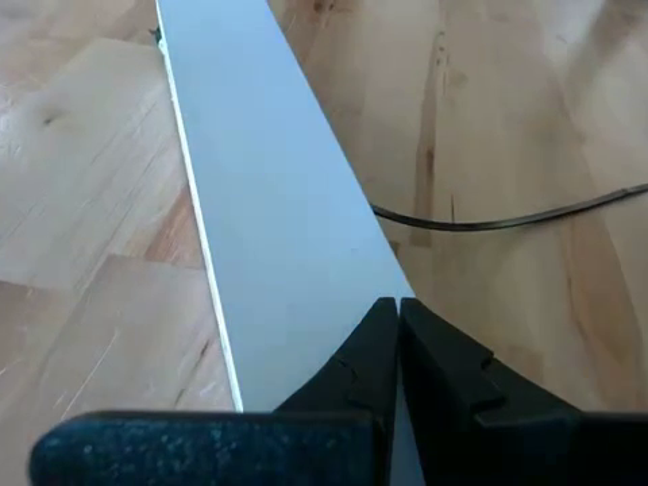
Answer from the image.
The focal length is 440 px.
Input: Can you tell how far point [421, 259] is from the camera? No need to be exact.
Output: About 17 centimetres
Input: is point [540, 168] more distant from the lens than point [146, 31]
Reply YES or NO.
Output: NO
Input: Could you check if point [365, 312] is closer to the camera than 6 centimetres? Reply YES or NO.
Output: NO
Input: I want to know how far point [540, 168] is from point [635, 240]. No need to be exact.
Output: About 5 centimetres
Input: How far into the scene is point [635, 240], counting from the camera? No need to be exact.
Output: About 19 centimetres
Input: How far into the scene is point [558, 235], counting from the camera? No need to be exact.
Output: About 19 centimetres
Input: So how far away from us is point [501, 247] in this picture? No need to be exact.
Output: About 18 centimetres
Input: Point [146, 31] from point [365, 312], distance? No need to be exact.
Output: About 22 centimetres
